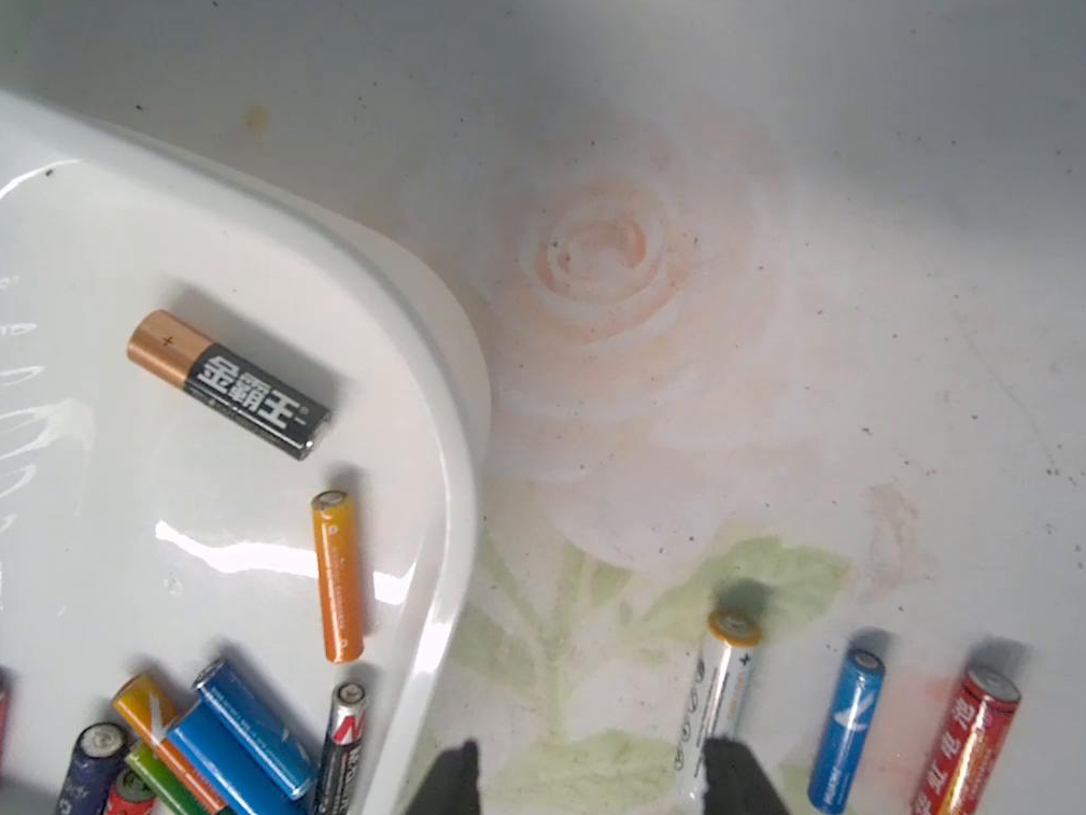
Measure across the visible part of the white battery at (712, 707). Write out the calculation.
Real size: about 5.0 cm
Edges: (689, 797), (739, 608)
Apparent size = sqrt((739 - 689)^2 + (797 - 608)^2) = 196 px
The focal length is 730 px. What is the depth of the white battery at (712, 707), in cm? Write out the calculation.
Depth = focal length * real size / apparent size = 730 * 5.0 / 196 = 18.6 cm
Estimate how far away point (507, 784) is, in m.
0.22
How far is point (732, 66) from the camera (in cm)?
16.6
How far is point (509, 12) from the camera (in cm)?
16.8
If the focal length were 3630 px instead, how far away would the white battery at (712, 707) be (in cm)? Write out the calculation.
Depth = focal length * real size / apparent size = 3630 * 5.0 / 196 = 92.6 cm
